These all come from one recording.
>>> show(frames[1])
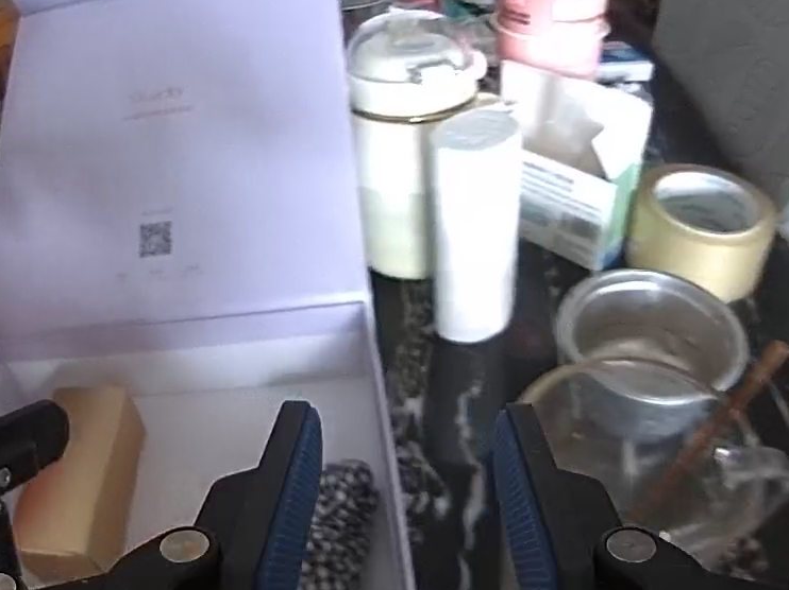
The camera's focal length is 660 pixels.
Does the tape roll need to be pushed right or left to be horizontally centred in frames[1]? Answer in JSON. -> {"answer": "left"}
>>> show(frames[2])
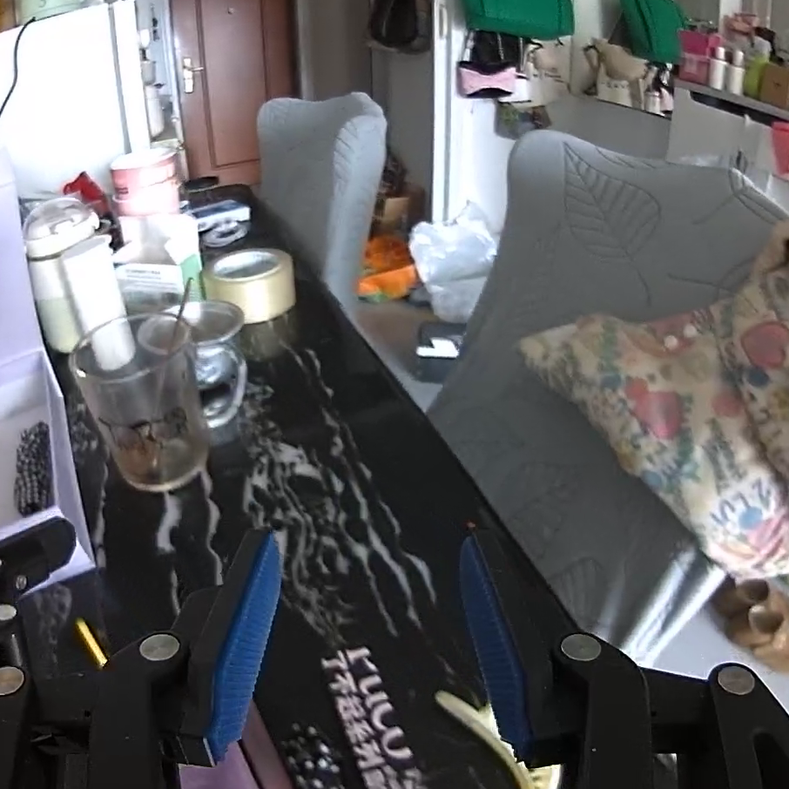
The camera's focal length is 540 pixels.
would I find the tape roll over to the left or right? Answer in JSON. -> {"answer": "left"}
